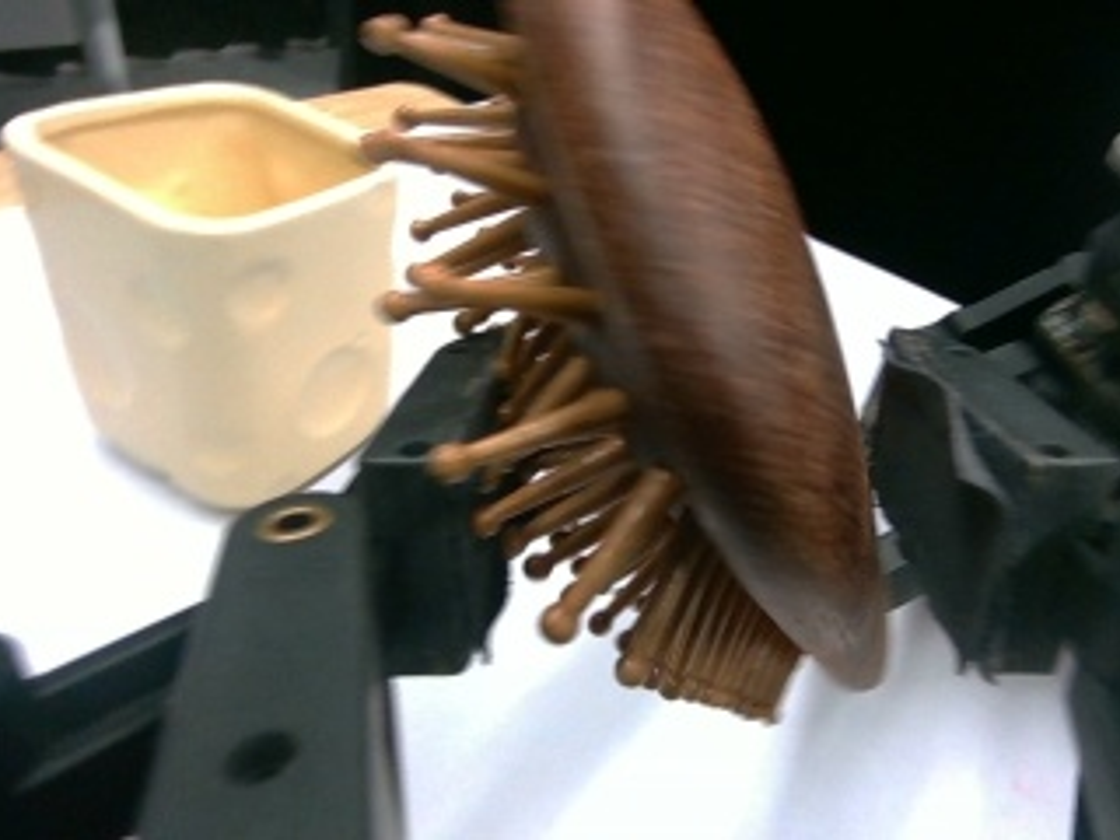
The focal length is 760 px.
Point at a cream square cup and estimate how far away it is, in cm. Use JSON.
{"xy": [211, 201], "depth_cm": 25.9}
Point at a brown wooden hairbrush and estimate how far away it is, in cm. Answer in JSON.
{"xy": [680, 274], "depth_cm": 8.0}
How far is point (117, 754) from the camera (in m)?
0.061
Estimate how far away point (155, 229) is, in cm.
18.3
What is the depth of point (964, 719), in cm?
26.1
